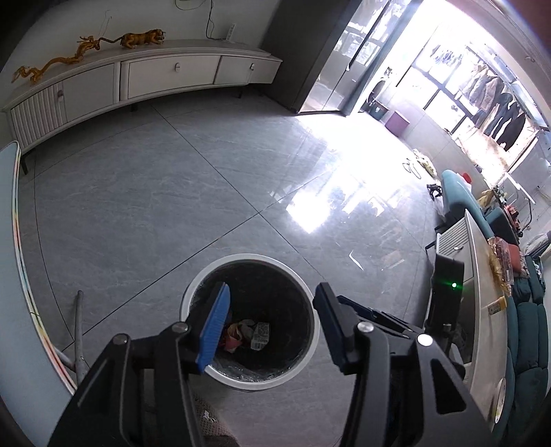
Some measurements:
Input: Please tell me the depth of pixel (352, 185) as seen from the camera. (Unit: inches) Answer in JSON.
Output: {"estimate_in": 48.4}
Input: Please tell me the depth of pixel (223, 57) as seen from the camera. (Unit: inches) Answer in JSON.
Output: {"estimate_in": 36.4}
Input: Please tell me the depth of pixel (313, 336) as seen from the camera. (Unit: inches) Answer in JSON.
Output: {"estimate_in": 13.8}
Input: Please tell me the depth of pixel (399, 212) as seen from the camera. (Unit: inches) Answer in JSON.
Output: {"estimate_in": 52.2}
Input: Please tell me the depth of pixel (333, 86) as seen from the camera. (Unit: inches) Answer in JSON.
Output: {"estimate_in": 58.3}
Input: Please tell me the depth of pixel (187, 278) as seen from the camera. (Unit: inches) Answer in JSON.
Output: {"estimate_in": 22.9}
